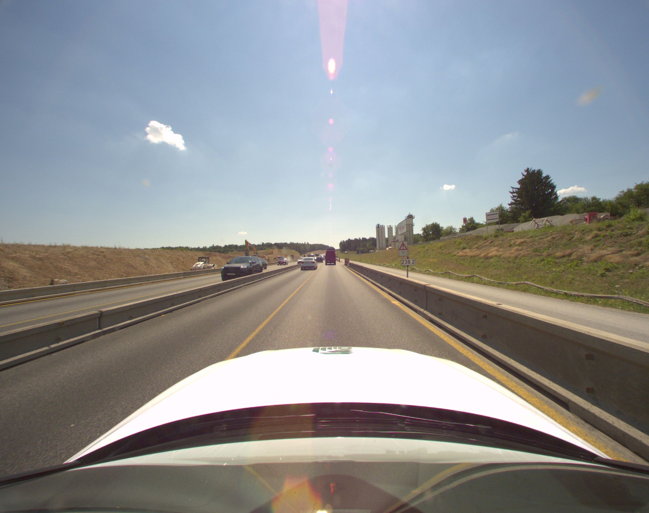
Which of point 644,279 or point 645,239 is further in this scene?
point 645,239

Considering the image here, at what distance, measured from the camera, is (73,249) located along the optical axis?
4053cm

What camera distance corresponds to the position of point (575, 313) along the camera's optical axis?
6.17 m

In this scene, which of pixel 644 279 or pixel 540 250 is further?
pixel 540 250

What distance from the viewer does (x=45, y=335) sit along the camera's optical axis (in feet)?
13.1

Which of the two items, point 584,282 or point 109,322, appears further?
point 584,282

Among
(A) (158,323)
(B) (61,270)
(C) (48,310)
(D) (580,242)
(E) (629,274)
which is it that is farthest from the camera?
(B) (61,270)

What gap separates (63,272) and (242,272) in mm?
35892

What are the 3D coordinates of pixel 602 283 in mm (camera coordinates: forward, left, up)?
(10551, -11866, -1241)

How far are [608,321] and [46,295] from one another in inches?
729

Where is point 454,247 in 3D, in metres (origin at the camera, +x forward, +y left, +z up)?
(29.62, -15.32, 0.97)

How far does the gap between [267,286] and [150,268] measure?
4923 cm

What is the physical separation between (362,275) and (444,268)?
30.9ft

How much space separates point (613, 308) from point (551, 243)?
12.6 m

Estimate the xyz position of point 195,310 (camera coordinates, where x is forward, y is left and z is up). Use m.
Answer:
(7.22, 3.96, -1.62)

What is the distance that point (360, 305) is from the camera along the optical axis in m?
7.42

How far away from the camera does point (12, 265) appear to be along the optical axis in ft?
97.1

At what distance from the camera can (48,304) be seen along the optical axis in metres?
8.57

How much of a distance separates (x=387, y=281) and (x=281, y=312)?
511 centimetres

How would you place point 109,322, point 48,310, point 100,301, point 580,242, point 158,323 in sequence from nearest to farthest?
1. point 109,322
2. point 158,323
3. point 48,310
4. point 100,301
5. point 580,242

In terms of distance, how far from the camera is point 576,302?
7.83 m

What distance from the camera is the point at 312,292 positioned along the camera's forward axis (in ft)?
34.4

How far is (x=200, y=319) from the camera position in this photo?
6.12 meters
